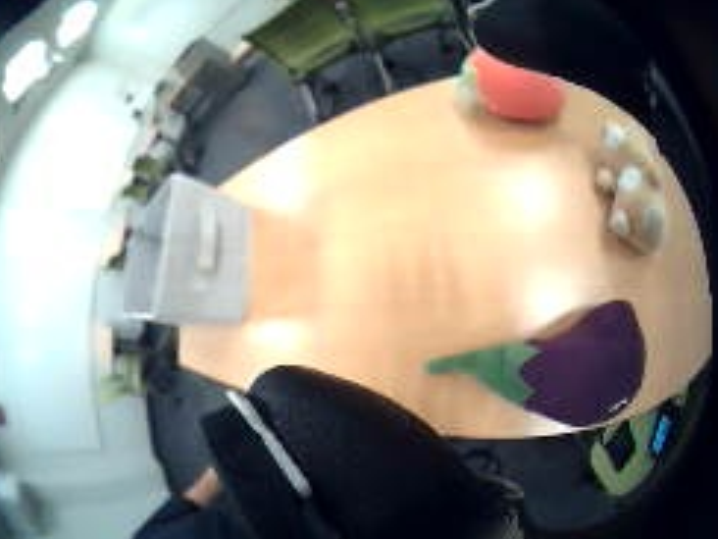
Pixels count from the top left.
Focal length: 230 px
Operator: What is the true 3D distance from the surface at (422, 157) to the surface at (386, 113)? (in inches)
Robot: 4.2
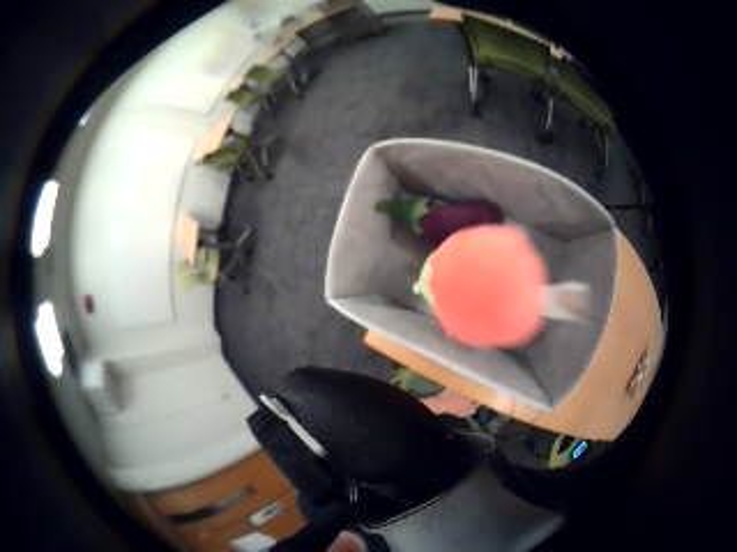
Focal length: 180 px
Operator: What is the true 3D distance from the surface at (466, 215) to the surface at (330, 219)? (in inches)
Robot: 48.4
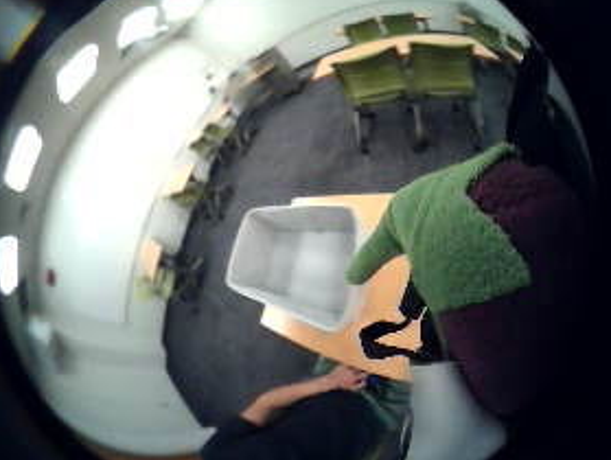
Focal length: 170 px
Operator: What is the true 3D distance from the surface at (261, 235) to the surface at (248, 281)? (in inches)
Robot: 6.3
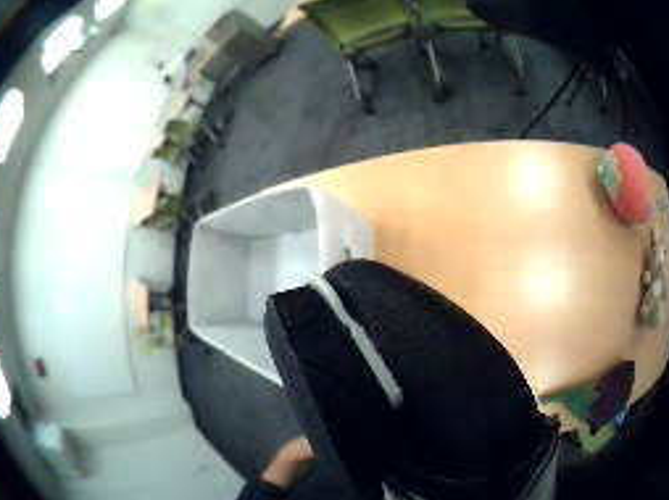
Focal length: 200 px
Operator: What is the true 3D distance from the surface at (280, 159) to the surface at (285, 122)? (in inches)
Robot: 16.0
